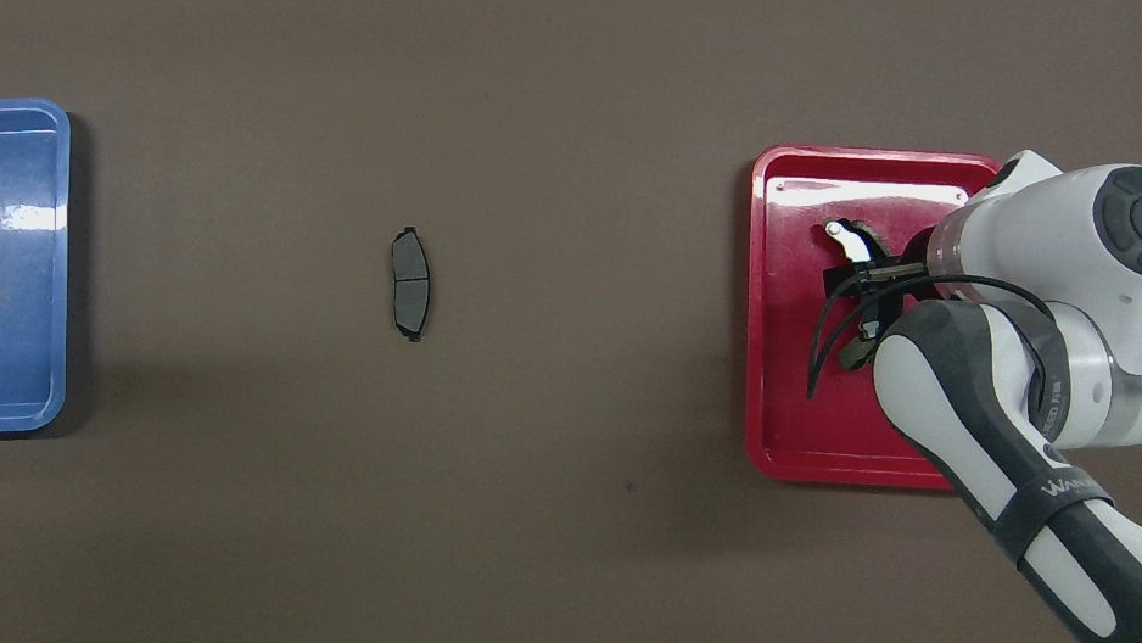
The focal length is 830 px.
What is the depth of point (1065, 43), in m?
0.884
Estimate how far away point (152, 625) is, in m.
0.815
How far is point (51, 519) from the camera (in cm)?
81.9
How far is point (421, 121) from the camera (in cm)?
87.8
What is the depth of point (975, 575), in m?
0.823
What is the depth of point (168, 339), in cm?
84.8
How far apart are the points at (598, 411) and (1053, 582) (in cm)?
44.3
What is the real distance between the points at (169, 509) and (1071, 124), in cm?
101.1
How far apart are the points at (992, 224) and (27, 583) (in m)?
0.896
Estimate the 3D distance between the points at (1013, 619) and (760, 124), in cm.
54.9
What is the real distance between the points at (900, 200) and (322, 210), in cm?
59.7
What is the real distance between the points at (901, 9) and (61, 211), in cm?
89.7
